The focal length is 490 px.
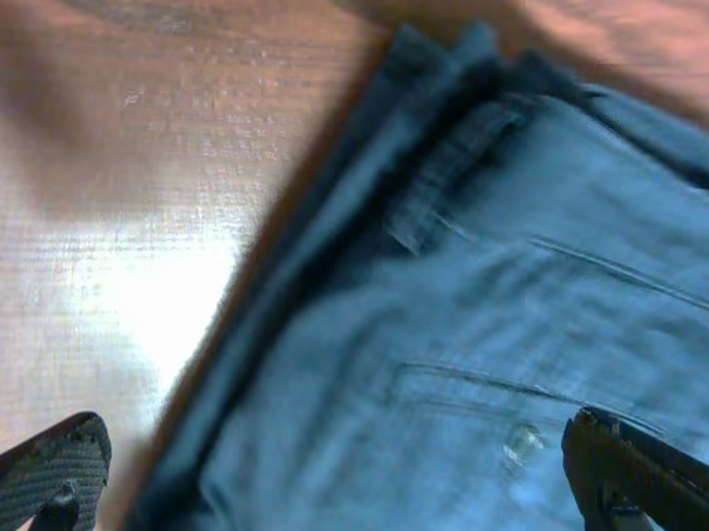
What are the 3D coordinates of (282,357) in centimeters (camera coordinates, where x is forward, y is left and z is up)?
(17.9, 2.7, -3.4)

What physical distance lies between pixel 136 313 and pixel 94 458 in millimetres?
73

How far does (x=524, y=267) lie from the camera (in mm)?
198

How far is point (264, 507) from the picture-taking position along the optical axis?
203mm

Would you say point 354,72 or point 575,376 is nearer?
point 354,72

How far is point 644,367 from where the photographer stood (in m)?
0.249

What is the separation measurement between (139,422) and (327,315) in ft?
0.256

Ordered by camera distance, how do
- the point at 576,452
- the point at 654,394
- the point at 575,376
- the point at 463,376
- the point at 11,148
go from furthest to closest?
the point at 654,394 → the point at 575,376 → the point at 463,376 → the point at 11,148 → the point at 576,452

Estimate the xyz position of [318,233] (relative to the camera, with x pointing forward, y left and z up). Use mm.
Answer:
(165, 12, 11)

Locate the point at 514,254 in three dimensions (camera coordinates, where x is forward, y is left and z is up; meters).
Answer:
(0.193, -0.062, 0.004)

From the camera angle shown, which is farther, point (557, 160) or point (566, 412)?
point (566, 412)

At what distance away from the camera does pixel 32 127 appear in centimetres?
12.6

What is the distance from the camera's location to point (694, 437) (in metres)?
0.290

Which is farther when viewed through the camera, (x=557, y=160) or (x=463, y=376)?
(x=463, y=376)

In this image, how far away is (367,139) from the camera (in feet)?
0.517

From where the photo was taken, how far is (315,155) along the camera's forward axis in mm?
155

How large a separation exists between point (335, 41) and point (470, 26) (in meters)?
0.045

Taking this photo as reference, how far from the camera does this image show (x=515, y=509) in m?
0.261

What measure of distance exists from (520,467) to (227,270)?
0.184m

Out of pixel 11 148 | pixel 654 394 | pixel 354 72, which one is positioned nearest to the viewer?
pixel 11 148

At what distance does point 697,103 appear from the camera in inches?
7.80

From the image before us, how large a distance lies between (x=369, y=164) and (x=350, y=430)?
111 mm

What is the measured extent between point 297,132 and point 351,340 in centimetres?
8.1
